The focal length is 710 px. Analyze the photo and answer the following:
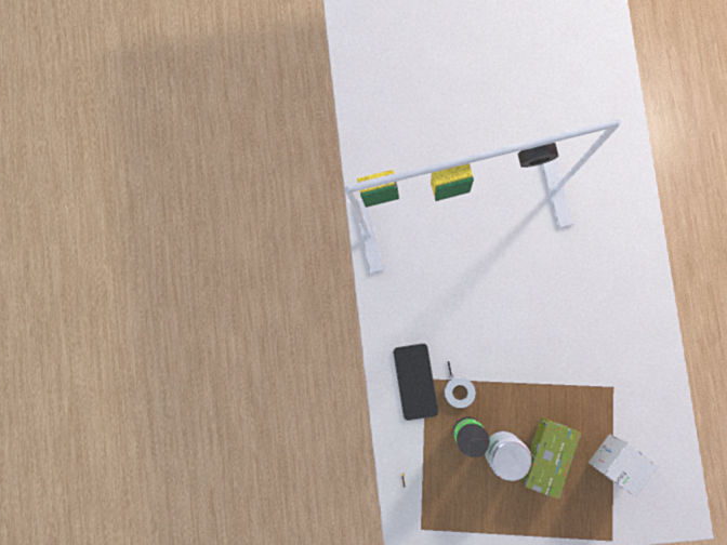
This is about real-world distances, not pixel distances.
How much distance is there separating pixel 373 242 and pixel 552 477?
1.909 ft

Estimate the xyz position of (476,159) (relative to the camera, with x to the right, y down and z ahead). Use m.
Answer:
(0.165, -0.165, 1.033)

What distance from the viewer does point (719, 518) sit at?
2.119m

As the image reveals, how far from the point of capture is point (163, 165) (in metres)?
2.358

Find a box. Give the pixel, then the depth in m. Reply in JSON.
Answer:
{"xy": [623, 464], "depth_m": 1.294}

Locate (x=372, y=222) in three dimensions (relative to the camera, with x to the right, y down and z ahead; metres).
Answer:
(0.019, -0.106, 1.492)

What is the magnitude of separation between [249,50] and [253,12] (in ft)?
0.436

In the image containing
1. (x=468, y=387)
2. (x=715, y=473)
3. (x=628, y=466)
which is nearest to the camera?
(x=628, y=466)

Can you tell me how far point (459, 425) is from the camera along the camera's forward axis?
1.375 meters

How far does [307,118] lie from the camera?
2338 mm

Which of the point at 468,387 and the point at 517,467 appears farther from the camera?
the point at 468,387

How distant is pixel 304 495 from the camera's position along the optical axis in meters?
2.216

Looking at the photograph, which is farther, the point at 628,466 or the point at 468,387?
the point at 468,387

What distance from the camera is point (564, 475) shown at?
53.17 inches

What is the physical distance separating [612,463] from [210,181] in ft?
5.129

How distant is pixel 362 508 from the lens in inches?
86.58

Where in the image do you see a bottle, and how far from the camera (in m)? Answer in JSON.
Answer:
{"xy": [471, 437], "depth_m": 1.257}

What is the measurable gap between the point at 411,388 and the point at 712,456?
1218 millimetres

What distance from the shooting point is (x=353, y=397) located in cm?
223.6
